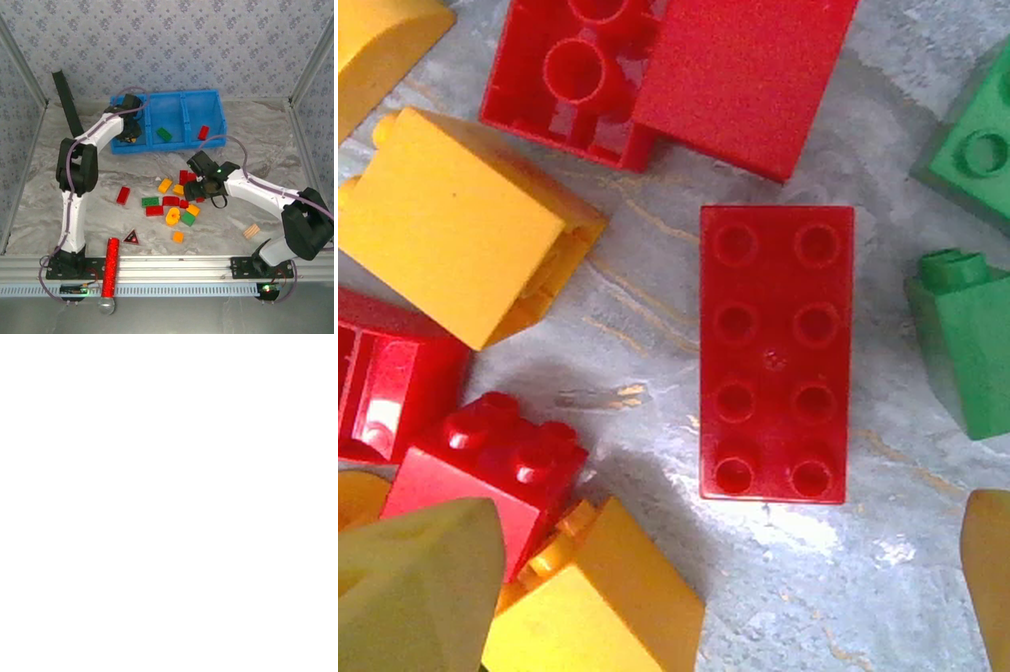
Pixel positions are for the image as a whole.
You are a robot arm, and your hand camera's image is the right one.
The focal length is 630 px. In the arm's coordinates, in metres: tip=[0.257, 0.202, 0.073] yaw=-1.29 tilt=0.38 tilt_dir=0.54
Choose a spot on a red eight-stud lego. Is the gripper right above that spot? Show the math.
Red eight-stud lego: pixel (774, 353)
Going straight down, the gripper lands at: (750, 445)
Gap right in the image ≈ 0.006 m
Gap up in the image ≈ 0.019 m
Image right, in the arm's axes = (cos(yaw), sin(yaw)) = (cos(-1.29), sin(-1.29)) = (0.277, -0.961)
Image up, in the arm's axes = (-sin(yaw), cos(yaw)) = (0.961, 0.277)
Move = gap right × image right + gap up × image up = 0.006 × (0.277, -0.961) + 0.019 × (0.961, 0.277) = (0.020, -0.001) m
New position = tip + move = (0.257, 0.202) + (0.020, -0.001) = (0.277, 0.201) m
Distance to move = √(0.020² + (-0.001)²) = 0.02002 m
Lined up (within 0.02 m)? 0.02002 ≥ 0.02, so no
